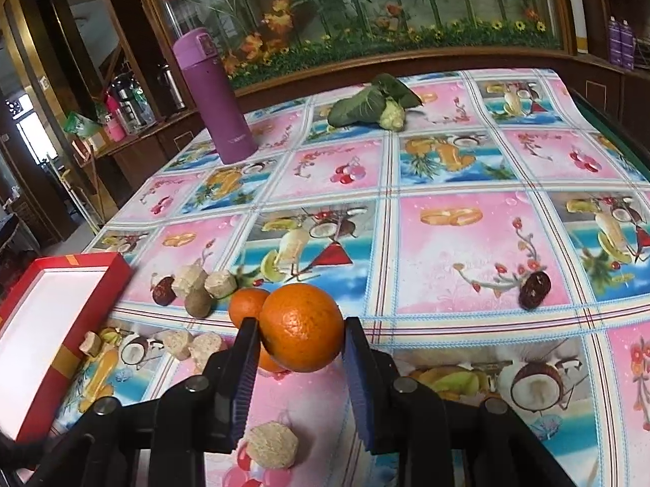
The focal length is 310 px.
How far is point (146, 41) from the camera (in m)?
1.281
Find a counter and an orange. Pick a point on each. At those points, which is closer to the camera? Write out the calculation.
Counter: at (453, 240), depth ≈ 21.6 cm
Orange: at (303, 334), depth ≈ 10.8 cm
Comparison: 10.8 < 21.6
Closer: orange
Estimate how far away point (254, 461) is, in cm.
12.7
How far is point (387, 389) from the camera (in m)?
0.078
